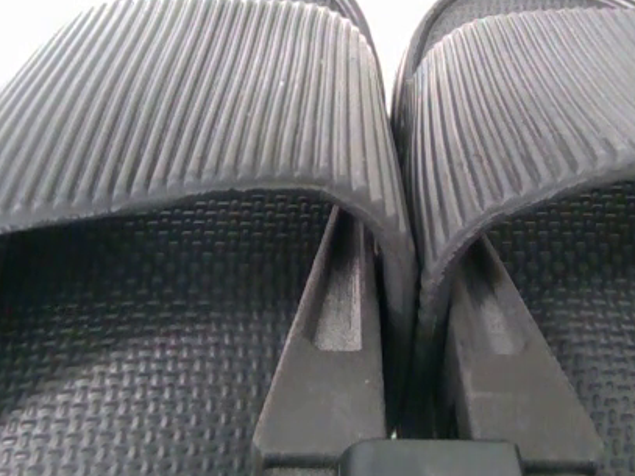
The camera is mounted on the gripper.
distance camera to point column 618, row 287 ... 11.4 centimeters.
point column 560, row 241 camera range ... 11.8 centimeters.
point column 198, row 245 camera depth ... 12.2 centimeters.
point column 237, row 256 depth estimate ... 12.1 centimeters.
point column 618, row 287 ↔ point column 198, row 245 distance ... 9.9 centimeters.
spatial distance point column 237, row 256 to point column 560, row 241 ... 7.7 centimeters.
